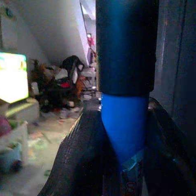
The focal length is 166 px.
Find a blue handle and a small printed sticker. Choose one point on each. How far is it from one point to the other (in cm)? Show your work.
Blue handle: at (124, 131), depth ≈ 6.6 cm
Small printed sticker: at (131, 179), depth ≈ 7.3 cm
Offset across the image ≈ 2.3 cm
Depth offset = 7.3 - 6.6 = 0.7 cm
Distance = √(offset across the image² + depth offset²) = √(2.3² + 0.7²) = 2.4 cm
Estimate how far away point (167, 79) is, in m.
0.659
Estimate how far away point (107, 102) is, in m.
0.066
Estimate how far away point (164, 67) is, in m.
0.655
